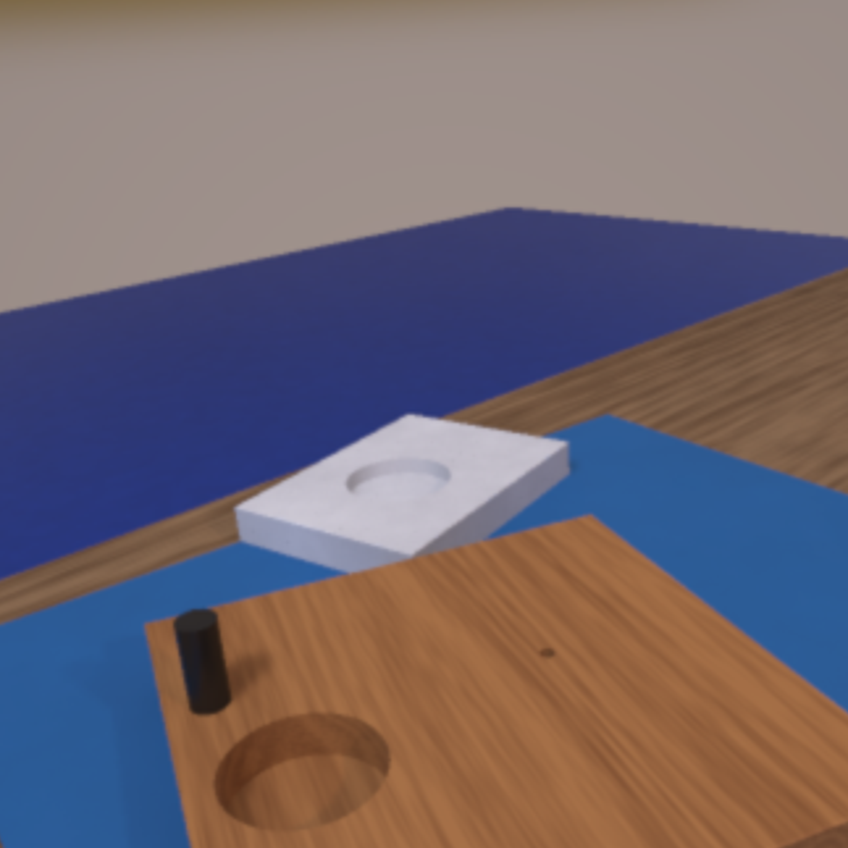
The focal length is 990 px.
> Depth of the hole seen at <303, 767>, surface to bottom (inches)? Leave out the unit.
0.5
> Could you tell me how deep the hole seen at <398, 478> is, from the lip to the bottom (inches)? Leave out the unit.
0.3
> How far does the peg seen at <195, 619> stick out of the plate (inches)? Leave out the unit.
1.0
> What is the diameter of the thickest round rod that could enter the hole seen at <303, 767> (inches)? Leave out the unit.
1.6
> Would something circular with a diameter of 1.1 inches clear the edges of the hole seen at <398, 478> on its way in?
yes
